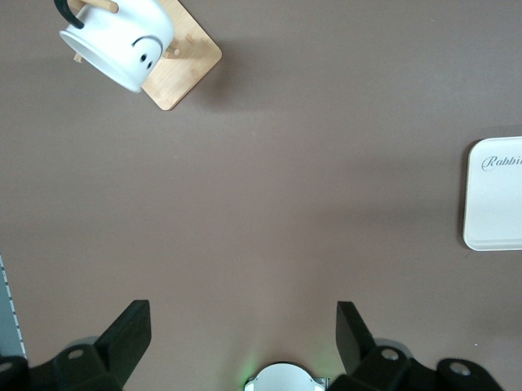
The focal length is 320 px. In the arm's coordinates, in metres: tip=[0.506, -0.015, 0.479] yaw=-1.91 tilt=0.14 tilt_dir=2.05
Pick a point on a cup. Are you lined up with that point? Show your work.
Cup: at (124, 42)
Where the gripper would land: (281, 184)
Offset right in the picture ≈ -0.148 m
Offset up in the picture ≈ 0.193 m
Picture right, in the arm's axes = (cos(yaw), sin(yaw)) = (cos(-1.91), sin(-1.91)) = (-0.333, -0.943)
Picture up, in the arm's axes = (-sin(yaw), cos(yaw)) = (0.943, -0.333)
Move = offset right × picture right + offset up × picture up = -0.148 × (-0.333, -0.943) + 0.193 × (0.943, -0.333) = (0.231, 0.075) m
New position = tip + move = (0.506, -0.015) + (0.231, 0.075) = (0.737, 0.060) m
Distance to move = √(0.231² + 0.075²) = 0.243 m
Lined up (within 0.02 m)? 0.243 ≥ 0.02, so no
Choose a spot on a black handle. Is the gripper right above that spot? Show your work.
Black handle: at (80, 24)
Where the gripper would land: (281, 184)
Offset right in the picture ≈ -0.186 m
Offset up in the picture ≈ 0.208 m
Picture right, in the arm's axes = (cos(yaw), sin(yaw)) = (cos(-1.91), sin(-1.91)) = (-0.333, -0.943)
Picture up, in the arm's axes = (-sin(yaw), cos(yaw)) = (0.943, -0.333)
Move = offset right × picture right + offset up × picture up = -0.186 × (-0.333, -0.943) + 0.208 × (0.943, -0.333) = (0.258, 0.106) m
New position = tip + move = (0.506, -0.015) + (0.258, 0.106) = (0.764, 0.091) m
Distance to move = √(0.258² + 0.106²) = 0.279 m
Lined up (within 0.02 m)? 0.279 ≥ 0.02, so no
